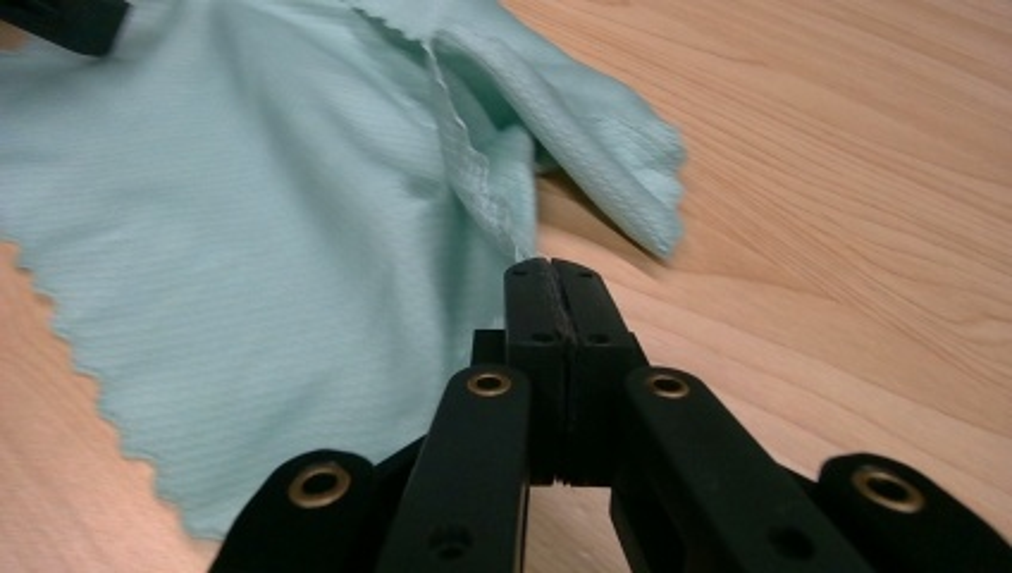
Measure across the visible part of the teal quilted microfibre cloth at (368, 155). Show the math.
Actual span ≈ 17.2 cm
Opposite edges: (61, 331), (554, 49)
Span in the image = √((554 - 61)² + (331 - 49)²) = 568 px
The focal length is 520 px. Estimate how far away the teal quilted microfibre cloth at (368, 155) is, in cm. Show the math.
Depth = focal length · actual span / span in the image = 520 · 17.2 / 568 = 15.7 cm
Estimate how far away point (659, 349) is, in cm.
14.2
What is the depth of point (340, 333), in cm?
13.7
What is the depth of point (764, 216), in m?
0.169
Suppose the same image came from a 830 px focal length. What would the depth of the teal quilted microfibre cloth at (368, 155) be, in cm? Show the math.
Depth = focal length · actual span / span in the image = 830 · 17.2 / 568 = 25.1 cm
